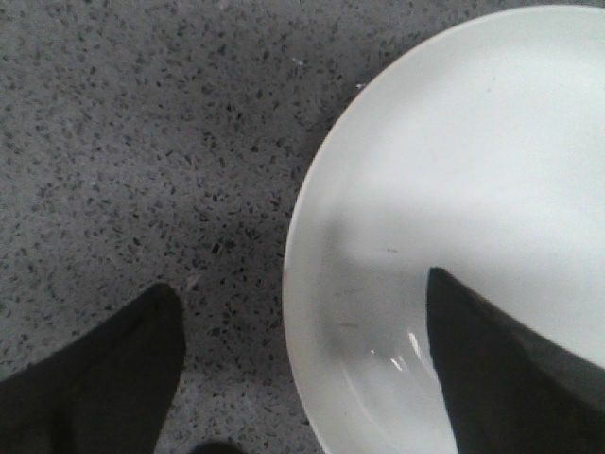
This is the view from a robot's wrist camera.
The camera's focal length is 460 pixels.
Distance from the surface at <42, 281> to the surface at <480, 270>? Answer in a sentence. They're about 6.0 inches apart.
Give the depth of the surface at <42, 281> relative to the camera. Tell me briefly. Approximately 6.3 inches.
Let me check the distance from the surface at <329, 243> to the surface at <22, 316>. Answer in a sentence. It comes to 4.3 inches.
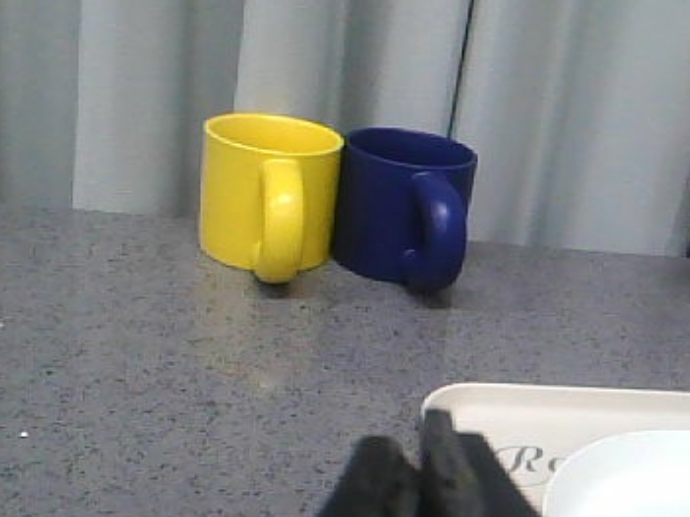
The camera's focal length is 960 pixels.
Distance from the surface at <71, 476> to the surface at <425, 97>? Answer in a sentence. They're about 15.0 inches apart.
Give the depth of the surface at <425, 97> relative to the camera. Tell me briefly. Approximately 26.7 inches.
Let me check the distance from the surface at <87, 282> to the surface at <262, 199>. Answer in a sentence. It comes to 4.4 inches.
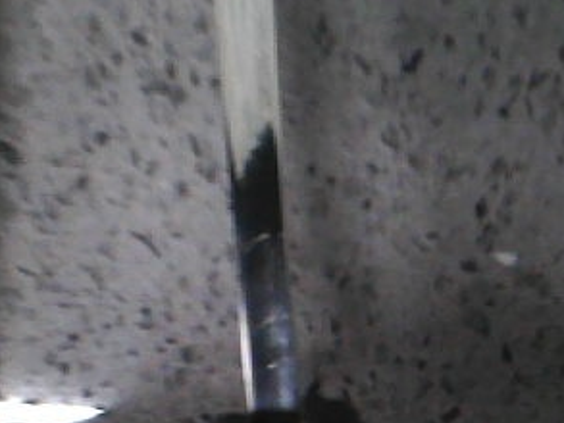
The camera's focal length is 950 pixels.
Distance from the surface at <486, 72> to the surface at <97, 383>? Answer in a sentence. They're about 2.9 inches apart.
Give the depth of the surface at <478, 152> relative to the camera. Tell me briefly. Approximately 5.5 inches.
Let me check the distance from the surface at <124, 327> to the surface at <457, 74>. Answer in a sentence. It comes to 2.4 inches.
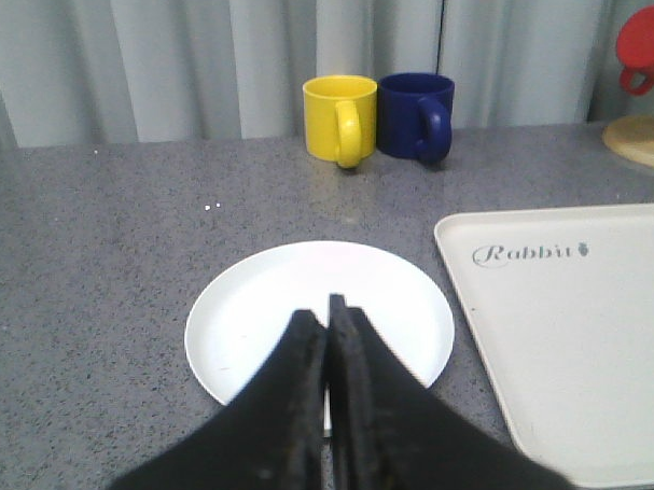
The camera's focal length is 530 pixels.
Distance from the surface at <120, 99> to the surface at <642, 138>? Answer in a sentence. They're about 25.4 inches apart.
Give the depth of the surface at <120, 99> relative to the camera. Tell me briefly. Approximately 26.9 inches.
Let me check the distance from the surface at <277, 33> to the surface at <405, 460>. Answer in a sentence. It comes to 25.3 inches.
